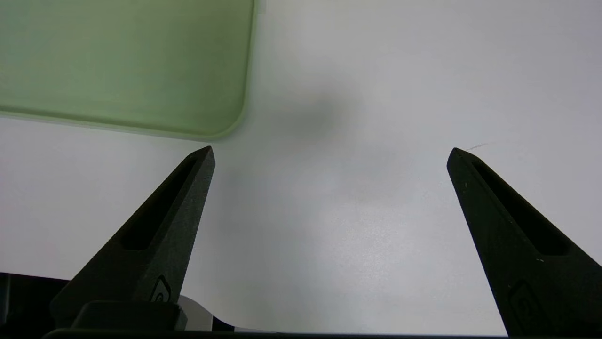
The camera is 0.26 meters above the work surface.
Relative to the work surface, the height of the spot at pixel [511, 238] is 0.19 meters.
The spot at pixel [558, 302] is 0.20 meters above the work surface.
